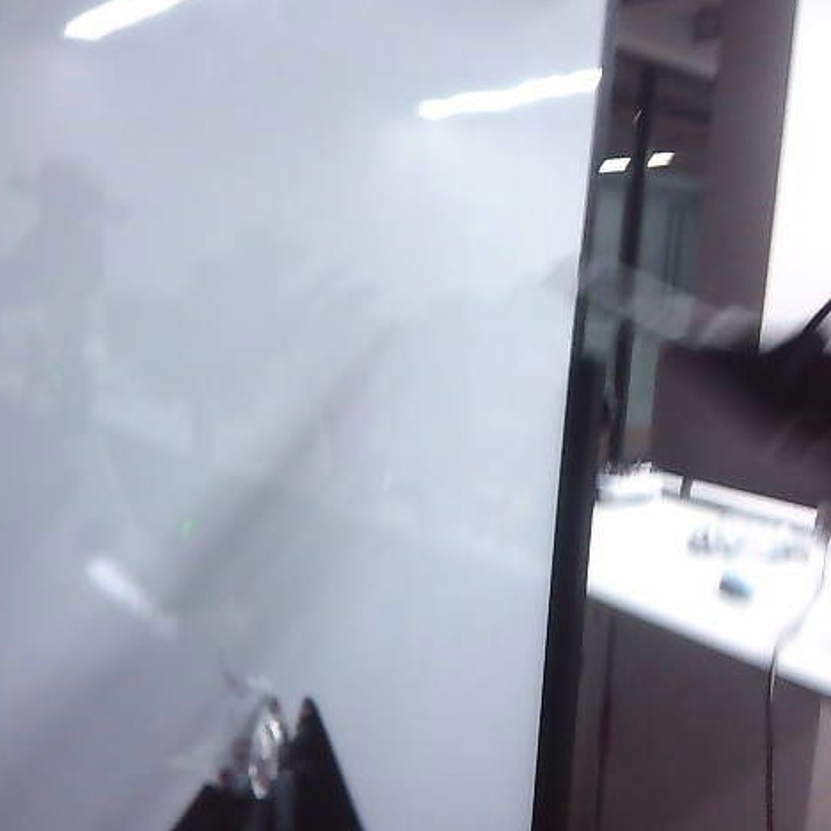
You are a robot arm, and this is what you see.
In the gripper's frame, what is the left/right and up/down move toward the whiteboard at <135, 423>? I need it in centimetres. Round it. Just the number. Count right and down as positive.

[-12, 15]

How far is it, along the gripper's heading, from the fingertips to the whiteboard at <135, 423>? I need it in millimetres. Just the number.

332

